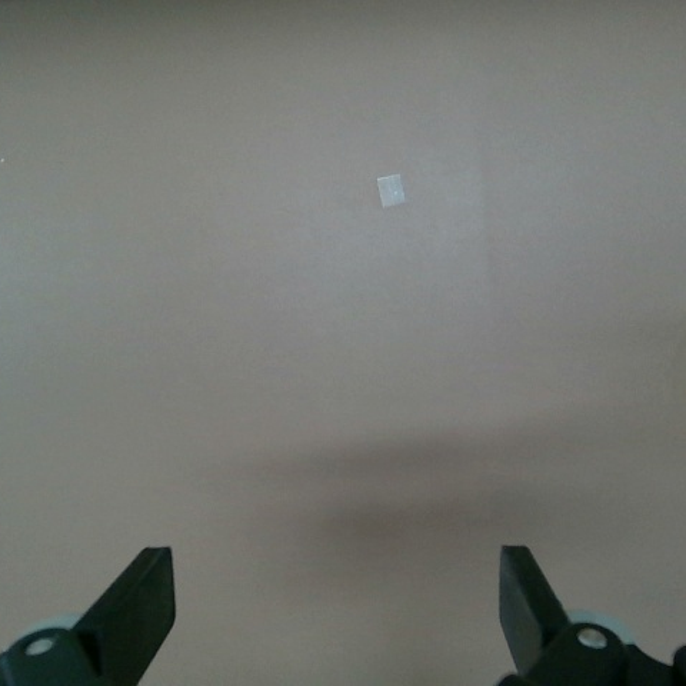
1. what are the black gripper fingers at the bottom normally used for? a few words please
gripping and picking things up
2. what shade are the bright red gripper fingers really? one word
black
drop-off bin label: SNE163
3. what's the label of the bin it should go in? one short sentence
it should go in the bin labelled SNE163.
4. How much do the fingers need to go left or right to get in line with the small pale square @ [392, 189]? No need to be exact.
Maybe 30 millimetres right.
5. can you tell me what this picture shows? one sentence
a plain greyish-beige surface with a small pale square on it, a soft shadow lower down, and two black gripper fingers at the bottom corners.
